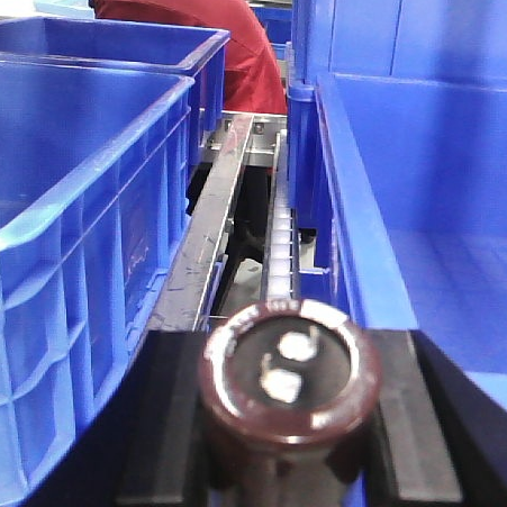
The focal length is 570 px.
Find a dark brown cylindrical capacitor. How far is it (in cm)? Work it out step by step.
Pixel: (289, 372)
Edges: (204, 403), (374, 403)
Apparent size = 374 - 204 = 170 px
Actual size ~ 2.5 cm
Depth = focal length * actual size / apparent size = 570 * 2.5 / 170 = 8.4 cm
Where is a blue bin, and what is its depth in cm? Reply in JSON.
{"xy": [54, 169], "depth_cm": 61.8}
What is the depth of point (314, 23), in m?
0.583
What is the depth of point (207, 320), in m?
0.456
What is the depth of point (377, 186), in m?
0.598
